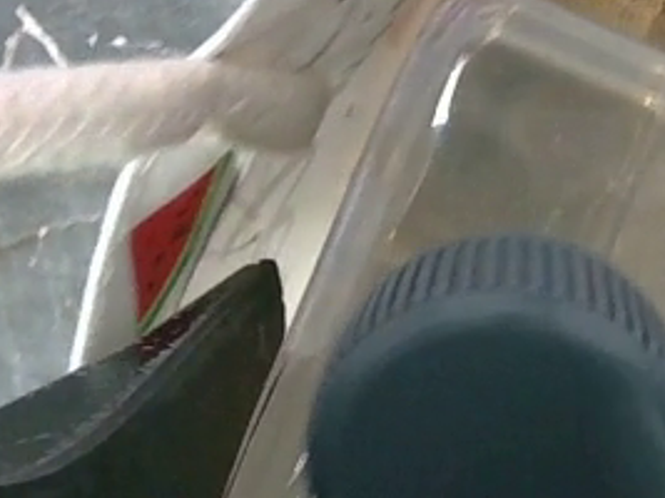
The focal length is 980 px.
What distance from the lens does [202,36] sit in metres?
0.264

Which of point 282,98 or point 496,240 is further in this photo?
point 282,98

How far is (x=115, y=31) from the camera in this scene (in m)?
0.268

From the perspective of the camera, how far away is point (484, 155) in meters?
0.094

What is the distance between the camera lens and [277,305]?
0.151 m

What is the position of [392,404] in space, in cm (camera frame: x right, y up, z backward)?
(0.5, -1.3, -8.3)

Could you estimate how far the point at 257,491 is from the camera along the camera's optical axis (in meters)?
0.112

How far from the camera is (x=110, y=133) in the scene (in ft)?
0.336

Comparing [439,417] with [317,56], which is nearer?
[439,417]

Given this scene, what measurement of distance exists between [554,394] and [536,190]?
0.022 metres

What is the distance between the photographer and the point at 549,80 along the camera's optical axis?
0.297 feet

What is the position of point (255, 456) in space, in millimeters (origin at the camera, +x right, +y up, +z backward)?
(-8, -23, -111)

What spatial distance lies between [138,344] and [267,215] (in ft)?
0.159

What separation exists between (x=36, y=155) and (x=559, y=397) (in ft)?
0.178

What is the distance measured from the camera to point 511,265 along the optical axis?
0.084m

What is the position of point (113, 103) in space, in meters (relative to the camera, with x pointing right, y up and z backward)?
(-0.021, 0.015, -0.101)

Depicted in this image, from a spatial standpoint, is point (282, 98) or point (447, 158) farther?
point (282, 98)

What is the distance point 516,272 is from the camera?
83 mm

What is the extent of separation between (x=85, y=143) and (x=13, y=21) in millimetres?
189

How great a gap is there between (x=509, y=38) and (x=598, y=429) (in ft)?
0.122

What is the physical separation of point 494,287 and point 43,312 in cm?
23.9
